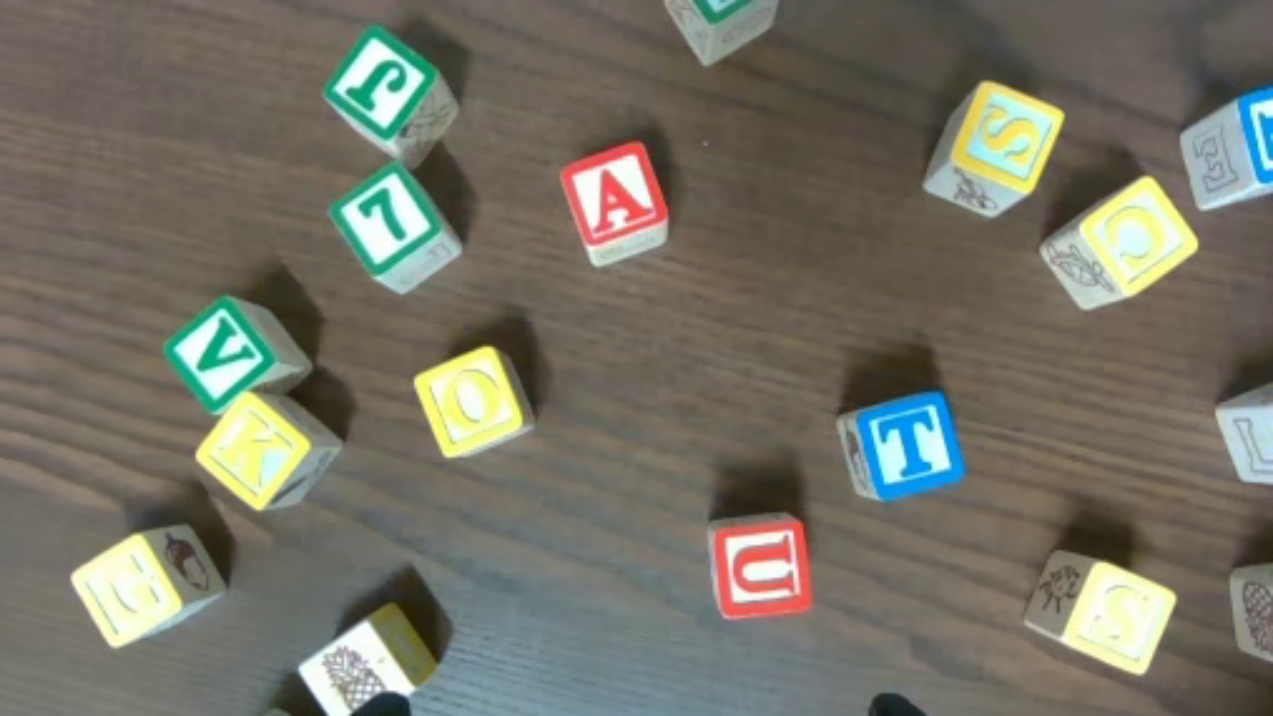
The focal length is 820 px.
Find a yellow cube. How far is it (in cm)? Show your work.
Position in the image: (468, 390)
Endpoints: (431, 420), (518, 383)
Apparent size = √((518 − 431)² + (420 − 383)²) = 95 px
Actual size ≈ 3.2 cm
Distance from the camera = focal length × actual size ÷ apparent size = 820 × 3.2 ÷ 95 = 27.6 cm
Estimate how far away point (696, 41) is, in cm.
29.1
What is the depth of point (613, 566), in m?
0.302
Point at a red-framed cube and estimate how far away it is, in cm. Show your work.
Position in the image: (608, 184)
Endpoints: (576, 218), (659, 189)
Apparent size = √((659 − 576)² + (218 − 189)²) = 88 px
Actual size ≈ 2.9 cm
Distance from the camera = focal length × actual size ÷ apparent size = 820 × 2.9 ÷ 88 = 27.0 cm
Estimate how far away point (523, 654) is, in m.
0.304
